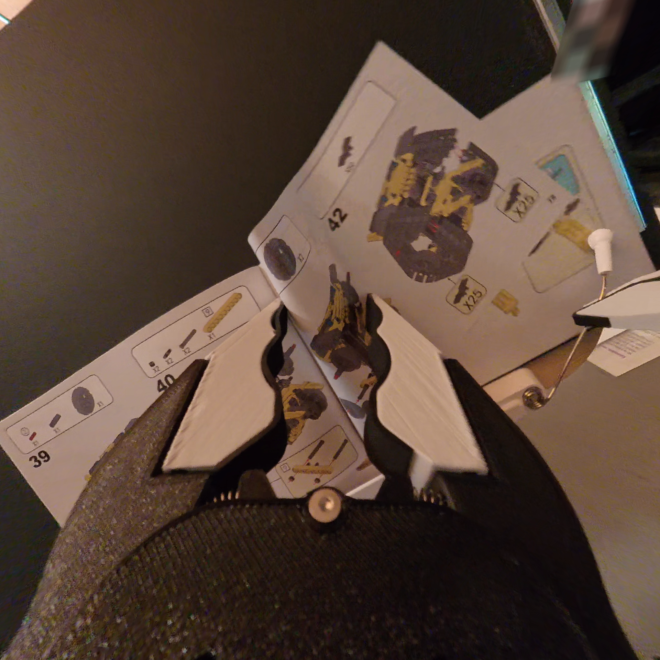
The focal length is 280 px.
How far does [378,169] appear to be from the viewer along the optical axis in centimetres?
14.2

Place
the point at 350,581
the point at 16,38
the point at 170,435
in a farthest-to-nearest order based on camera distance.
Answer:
the point at 16,38 > the point at 170,435 > the point at 350,581

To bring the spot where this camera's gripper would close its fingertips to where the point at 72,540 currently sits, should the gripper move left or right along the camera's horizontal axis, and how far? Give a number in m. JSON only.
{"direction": "left", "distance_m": 0.047}

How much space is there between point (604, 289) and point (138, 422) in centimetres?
21.1

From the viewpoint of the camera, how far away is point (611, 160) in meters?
0.143

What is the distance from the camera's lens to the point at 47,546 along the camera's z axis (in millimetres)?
171

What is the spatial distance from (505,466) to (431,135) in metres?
0.151

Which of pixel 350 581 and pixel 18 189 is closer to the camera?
pixel 350 581

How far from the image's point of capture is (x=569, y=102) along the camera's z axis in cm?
13.7

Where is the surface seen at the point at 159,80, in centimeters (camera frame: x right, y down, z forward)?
(-8.1, -11.9, 13.2)

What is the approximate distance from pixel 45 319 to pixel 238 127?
0.139m

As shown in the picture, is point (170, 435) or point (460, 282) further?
point (460, 282)

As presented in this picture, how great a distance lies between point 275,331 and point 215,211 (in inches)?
3.05

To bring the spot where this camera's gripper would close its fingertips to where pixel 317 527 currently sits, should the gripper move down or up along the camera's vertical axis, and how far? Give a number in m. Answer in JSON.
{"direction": "down", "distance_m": 0.050}

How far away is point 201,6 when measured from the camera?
131 millimetres

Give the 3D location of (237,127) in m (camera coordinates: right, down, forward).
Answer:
(-0.046, -0.100, 0.137)

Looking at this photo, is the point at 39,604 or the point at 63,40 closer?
the point at 39,604

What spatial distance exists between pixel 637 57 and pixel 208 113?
79.47 inches

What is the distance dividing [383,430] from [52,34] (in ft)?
0.723

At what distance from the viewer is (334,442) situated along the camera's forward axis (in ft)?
0.505

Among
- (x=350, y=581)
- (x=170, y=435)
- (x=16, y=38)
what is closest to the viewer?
(x=350, y=581)

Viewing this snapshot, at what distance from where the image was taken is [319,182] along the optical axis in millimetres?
142

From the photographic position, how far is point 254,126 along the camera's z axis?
13.7cm

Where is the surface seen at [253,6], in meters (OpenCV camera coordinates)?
(-0.037, -0.156, 0.133)

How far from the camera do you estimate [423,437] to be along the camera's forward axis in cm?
6.9

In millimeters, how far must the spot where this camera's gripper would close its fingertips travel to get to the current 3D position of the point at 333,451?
82

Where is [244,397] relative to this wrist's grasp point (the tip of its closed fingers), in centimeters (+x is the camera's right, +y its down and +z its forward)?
(-2.4, 3.4, -7.3)
